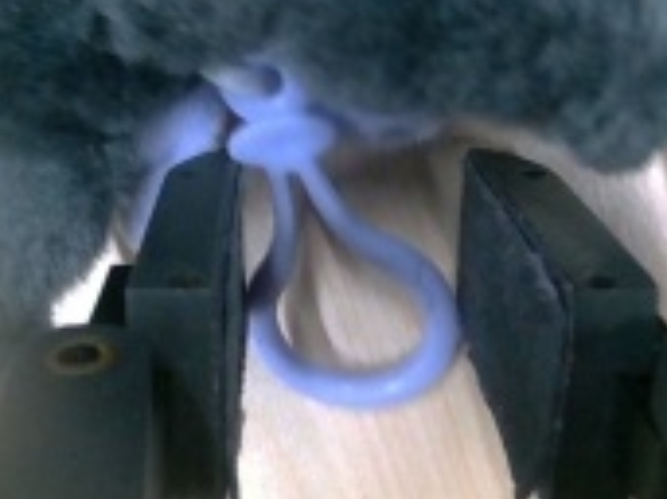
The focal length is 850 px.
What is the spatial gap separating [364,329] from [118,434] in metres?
0.063

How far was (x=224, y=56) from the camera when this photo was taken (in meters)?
0.081

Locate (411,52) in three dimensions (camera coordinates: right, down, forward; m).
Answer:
(0.007, -0.018, 0.076)

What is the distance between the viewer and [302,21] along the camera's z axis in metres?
0.080

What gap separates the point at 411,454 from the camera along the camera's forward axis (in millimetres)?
123

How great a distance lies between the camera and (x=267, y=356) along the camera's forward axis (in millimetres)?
124

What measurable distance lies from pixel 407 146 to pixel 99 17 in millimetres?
40

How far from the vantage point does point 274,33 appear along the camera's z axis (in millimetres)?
82

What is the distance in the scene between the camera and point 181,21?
0.078 meters

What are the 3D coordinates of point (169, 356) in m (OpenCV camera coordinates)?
(-0.014, 0.009, 0.072)

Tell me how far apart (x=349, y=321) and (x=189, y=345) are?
5.1 cm

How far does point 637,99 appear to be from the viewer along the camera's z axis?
0.238 ft

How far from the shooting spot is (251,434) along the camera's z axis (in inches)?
5.05

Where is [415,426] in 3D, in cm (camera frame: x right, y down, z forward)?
(1.1, 2.5, 12.3)

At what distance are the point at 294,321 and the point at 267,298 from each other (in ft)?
0.043

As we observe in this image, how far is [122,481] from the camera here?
5.7cm
